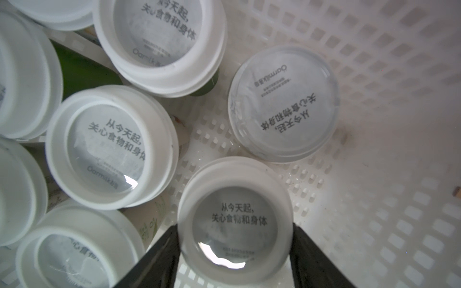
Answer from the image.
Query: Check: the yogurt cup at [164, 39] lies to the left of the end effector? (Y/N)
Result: Y
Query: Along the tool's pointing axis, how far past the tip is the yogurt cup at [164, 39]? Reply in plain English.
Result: Measured along the approach axis, the fingertips are short of the yogurt cup at [164, 39] by 40 mm.
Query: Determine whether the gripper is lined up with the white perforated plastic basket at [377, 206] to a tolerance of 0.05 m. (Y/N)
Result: N
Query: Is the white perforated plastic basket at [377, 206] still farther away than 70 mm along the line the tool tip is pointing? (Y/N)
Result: N
